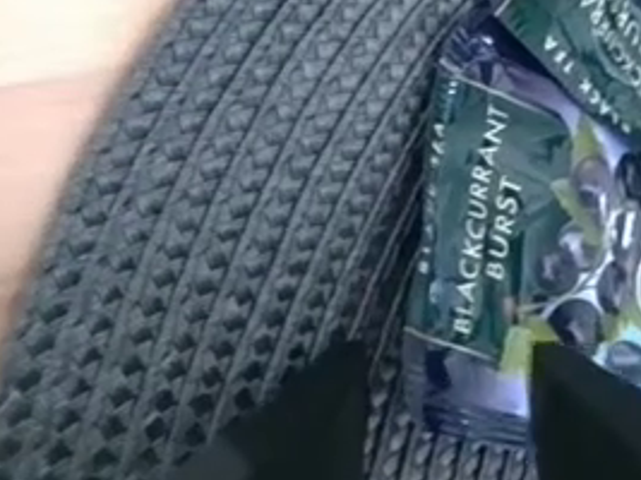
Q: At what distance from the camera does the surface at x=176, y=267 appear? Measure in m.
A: about 0.085 metres
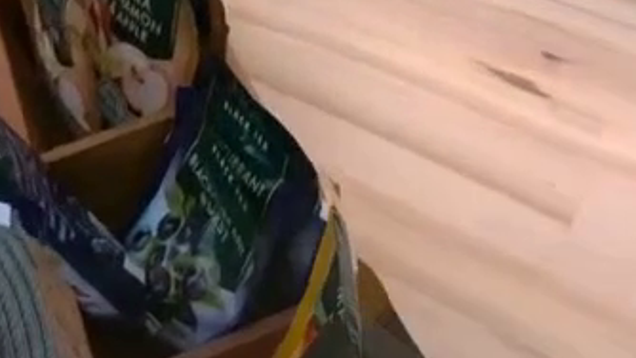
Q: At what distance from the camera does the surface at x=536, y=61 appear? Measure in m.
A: about 0.261 metres
